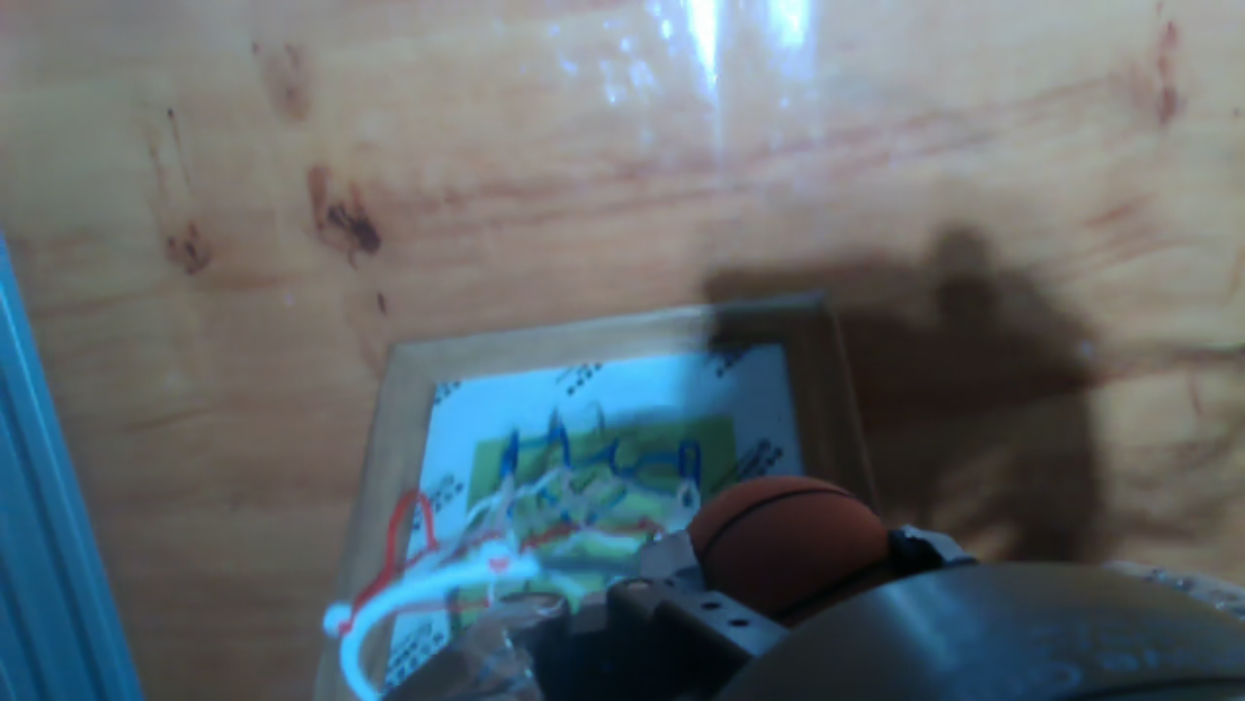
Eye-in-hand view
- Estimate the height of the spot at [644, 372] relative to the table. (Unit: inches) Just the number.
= 1.4
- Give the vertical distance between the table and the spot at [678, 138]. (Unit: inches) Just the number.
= 0.0
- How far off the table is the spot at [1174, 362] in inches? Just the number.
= 0.0
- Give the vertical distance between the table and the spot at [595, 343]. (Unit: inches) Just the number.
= 0.7
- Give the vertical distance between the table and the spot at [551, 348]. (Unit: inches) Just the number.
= 0.7
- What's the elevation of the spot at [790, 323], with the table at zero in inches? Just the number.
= 0.8
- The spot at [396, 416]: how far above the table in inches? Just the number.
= 2.1
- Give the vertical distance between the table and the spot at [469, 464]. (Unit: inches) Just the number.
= 3.0
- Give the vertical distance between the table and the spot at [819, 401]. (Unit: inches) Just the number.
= 2.5
